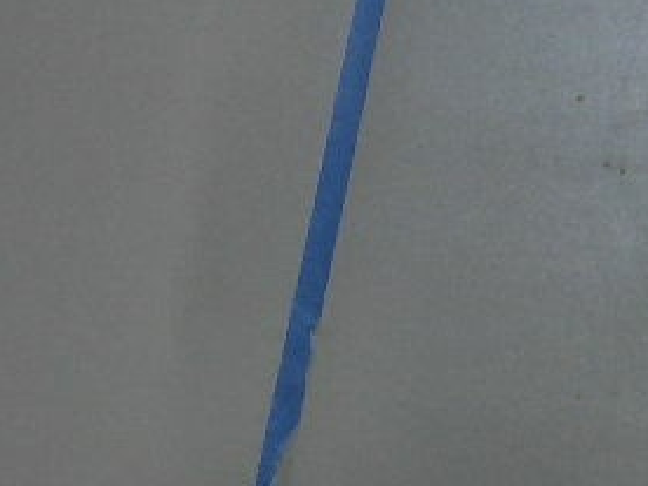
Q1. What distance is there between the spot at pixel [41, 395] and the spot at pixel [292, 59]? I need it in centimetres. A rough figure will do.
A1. 14 centimeters

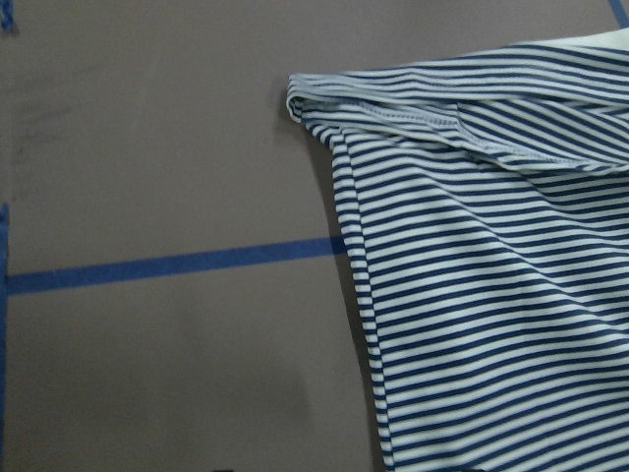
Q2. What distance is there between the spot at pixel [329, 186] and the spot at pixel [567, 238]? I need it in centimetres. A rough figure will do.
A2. 14 centimeters

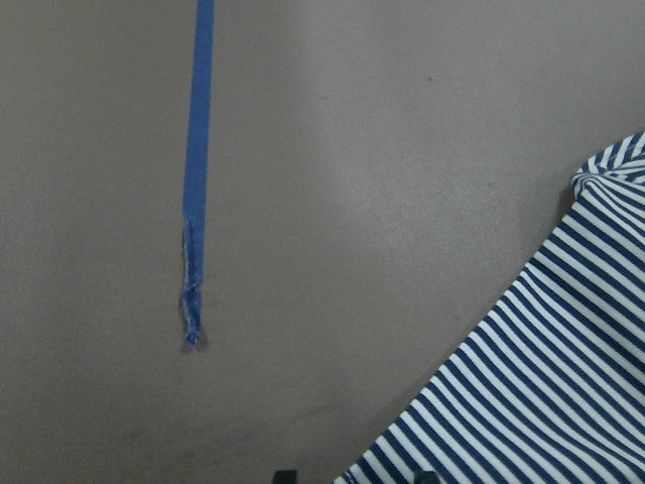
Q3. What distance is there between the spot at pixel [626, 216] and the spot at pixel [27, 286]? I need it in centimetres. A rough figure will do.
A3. 24 centimeters

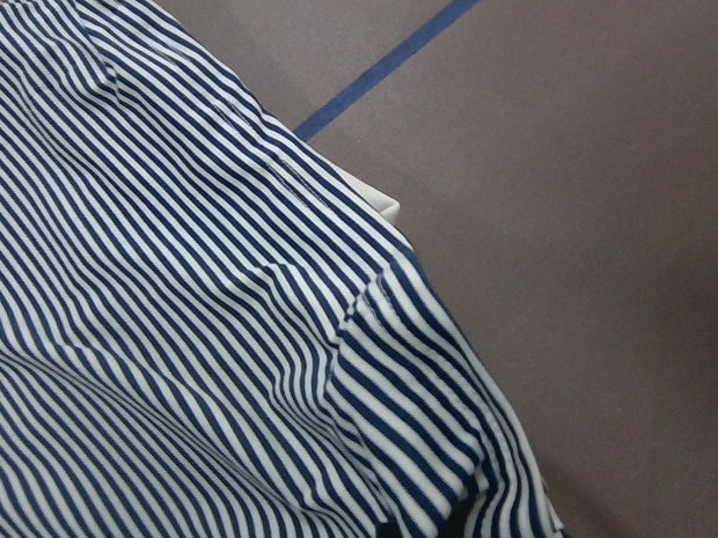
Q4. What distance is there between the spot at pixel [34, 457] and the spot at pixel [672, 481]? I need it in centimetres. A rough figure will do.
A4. 26 centimeters

